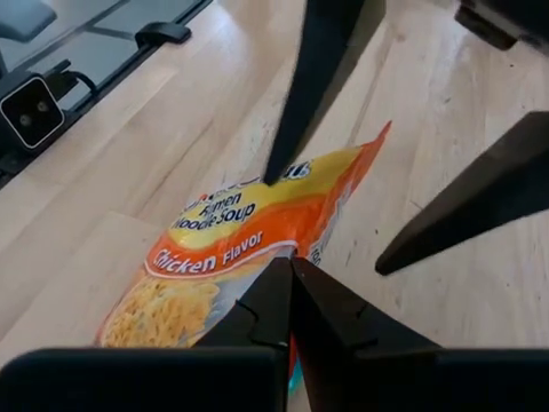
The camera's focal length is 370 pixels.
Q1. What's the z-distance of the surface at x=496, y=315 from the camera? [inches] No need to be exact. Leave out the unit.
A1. 8

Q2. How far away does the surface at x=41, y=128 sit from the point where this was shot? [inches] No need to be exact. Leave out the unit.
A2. 11

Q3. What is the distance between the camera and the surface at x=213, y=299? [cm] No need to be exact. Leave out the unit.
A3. 13

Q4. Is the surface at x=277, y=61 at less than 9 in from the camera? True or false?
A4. False.

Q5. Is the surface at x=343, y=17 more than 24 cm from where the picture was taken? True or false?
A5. False.

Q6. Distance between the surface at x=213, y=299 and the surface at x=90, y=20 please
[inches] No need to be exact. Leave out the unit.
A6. 104

